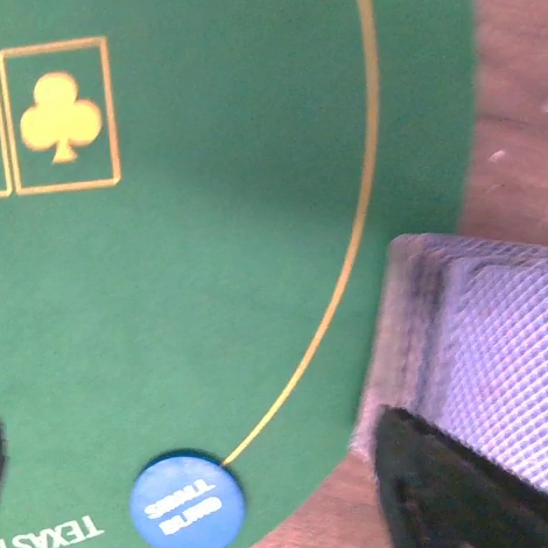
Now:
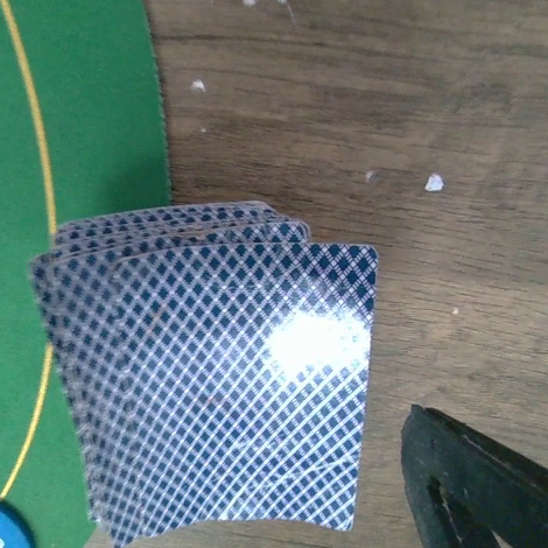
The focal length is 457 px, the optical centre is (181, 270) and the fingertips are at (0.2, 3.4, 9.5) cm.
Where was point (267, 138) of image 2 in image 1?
[541, 200]
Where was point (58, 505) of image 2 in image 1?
[278, 477]
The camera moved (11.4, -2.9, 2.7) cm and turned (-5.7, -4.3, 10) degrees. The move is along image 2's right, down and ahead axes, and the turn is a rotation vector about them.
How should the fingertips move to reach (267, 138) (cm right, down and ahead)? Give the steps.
Same point in image 1: (541, 200)
Lens distortion: small
Without the rotation = (541, 200) rotated by (5.7, 4.3, -10) degrees = (588, 75)
Disparity in x = 588 - 267 = 321 px
Pixels from centre = 588 - 181 = 407 px
Depth = (focal length * move right - pixels from centre * move ahead) / disparity = (457 * 11.4 - 407 * 2.7) / 321 = (5209.8 - 1098.9) / 321 = 4110.9 / 321 = 12.8 cm
Right of the camera = (x - centre x) * depth / focal length = (267 - 181) * 12.8 / 457 = 2.4 cm
Down from the camera = (y - centre y) * depth / focal length = (138 - 270) * 12.8 / 457 = -3.7 cm
Offset = (right, down, depth) - fingertips = (2.4, -3.7, 12.8) - (0.2, 3.4, 9.5) = (2.2, -7.1, 3.3) cm
Between the fingers? no
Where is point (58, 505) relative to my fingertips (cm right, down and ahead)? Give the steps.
Same point in image 1: (278, 477)
Lens distortion: small
Without the rotation = (278, 477) rotated by (5.7, 4.3, -10) degrees = (340, 406)
Disparity in x = 340 - 58 = 282 px
Pixels from centre = 340 - 181 = 159 px
Depth = (focal length * move right - pixels from centre * move ahead) / disparity = (457 * 11.4 - 159 * 2.7) / 282 = (5209.8 - 429.3) / 282 = 4780.5 / 282 = 17.0 cm
Right of the camera = (x - centre x) * depth / focal length = (58 - 181) * 17.0 / 457 = -4.6 cm
Down from the camera = (y - centre y) * depth / focal length = (505 - 270) * 17.0 / 457 = 8.7 cm
Offset = (right, down, depth) - fingertips = (-4.6, 8.7, 17.0) - (0.2, 3.4, 9.5) = (-4.8, 5.3, 7.5) cm
Between the fingers? no
